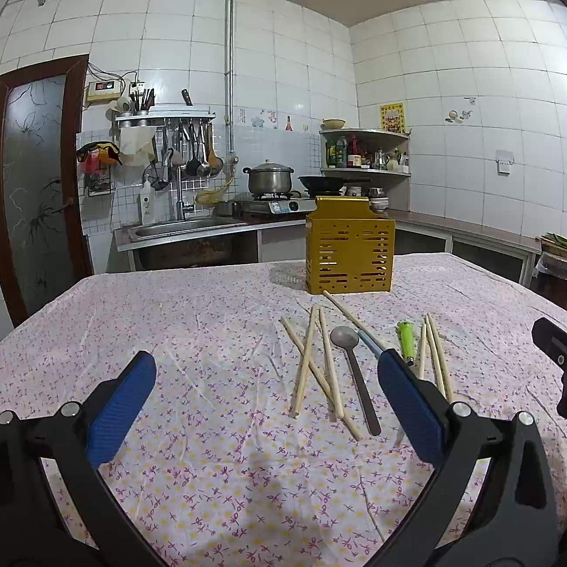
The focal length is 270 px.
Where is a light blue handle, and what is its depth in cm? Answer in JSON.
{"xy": [363, 335], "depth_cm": 32.0}
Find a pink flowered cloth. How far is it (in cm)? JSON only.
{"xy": [222, 481], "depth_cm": 14.6}
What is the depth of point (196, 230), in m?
1.071
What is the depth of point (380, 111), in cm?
189.9
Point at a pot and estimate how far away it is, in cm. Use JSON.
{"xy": [266, 178], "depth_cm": 138.2}
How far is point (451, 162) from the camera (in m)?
1.521
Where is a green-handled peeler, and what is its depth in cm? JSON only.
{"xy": [404, 327], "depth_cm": 31.6}
